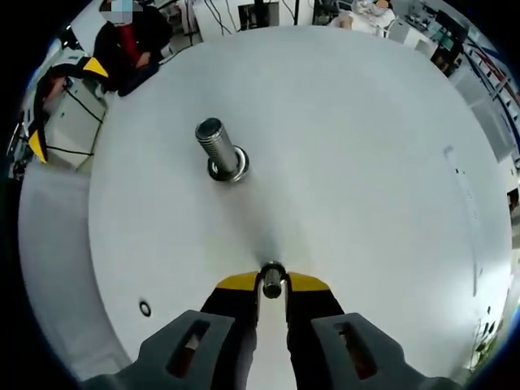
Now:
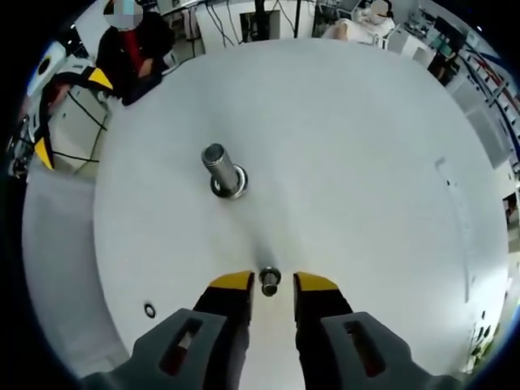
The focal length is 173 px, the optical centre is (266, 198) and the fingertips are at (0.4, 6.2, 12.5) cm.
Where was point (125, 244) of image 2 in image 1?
[120, 238]
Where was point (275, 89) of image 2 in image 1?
[277, 73]
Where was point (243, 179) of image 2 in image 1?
[243, 161]
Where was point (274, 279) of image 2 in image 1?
[278, 274]
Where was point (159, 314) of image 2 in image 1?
[153, 312]
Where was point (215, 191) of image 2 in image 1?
[213, 174]
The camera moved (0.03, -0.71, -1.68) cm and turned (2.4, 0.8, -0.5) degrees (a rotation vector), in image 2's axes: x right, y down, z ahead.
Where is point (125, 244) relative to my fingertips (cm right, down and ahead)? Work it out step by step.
Match in image 1: (120, 238)
Lens distortion: too large to triangulate
Depth ≈ 16.2 cm
Right of the camera ≈ -18.2 cm
Down from the camera ≈ 6.0 cm
From the fingertips = (right, down, depth) − fingertips = (-18.2, 6.0, 16.2) − (0.4, 6.2, 12.5) = (-18.6, -0.2, 3.7) cm
Between the fingers? no
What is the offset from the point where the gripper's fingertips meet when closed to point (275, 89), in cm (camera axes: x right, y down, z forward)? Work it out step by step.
Match in image 1: (277, 73)
Lens distortion: too large to triangulate
Depth ≈ 22.7 cm
Right of the camera ≈ 1.5 cm
Down from the camera ≈ -16.7 cm
From the fingertips = (right, down, depth) − fingertips = (1.5, -16.7, 22.7) − (0.4, 6.2, 12.5) = (1.1, -22.9, 10.2) cm
Between the fingers? no
